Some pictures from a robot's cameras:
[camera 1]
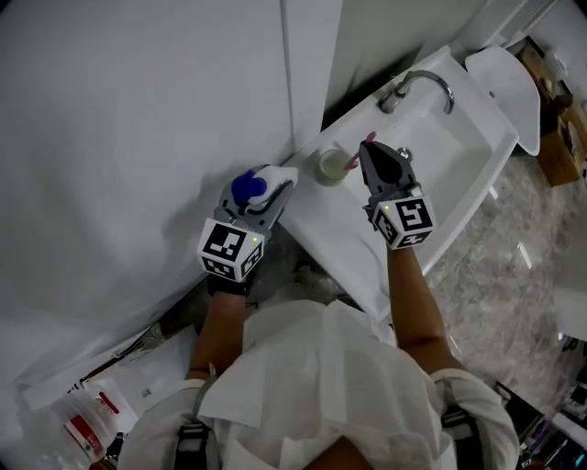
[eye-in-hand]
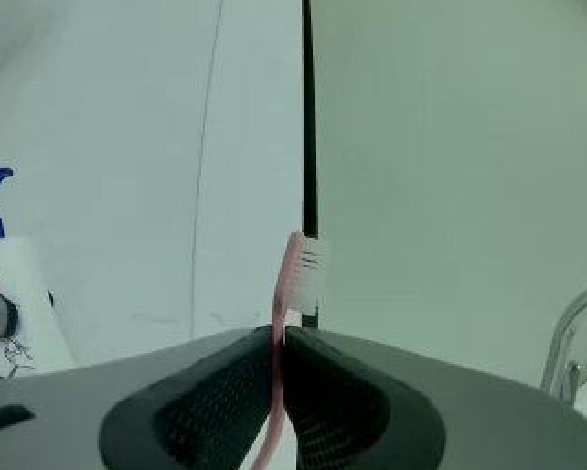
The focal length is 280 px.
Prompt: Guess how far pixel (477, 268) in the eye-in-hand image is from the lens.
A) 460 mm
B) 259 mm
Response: A)

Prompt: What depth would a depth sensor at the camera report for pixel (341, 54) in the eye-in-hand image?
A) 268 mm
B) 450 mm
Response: B)

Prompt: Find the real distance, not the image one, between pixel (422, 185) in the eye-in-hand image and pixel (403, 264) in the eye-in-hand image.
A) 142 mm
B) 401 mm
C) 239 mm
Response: A)

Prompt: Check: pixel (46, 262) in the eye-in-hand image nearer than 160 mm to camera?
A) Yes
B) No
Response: B)

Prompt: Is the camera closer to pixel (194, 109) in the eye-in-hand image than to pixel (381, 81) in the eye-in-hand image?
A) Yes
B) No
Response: A)

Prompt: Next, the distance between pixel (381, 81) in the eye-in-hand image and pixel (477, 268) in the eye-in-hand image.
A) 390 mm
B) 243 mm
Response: A)

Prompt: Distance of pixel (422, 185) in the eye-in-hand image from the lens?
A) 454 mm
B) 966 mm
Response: A)

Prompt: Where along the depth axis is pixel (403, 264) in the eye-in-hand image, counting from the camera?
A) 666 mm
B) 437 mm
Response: B)

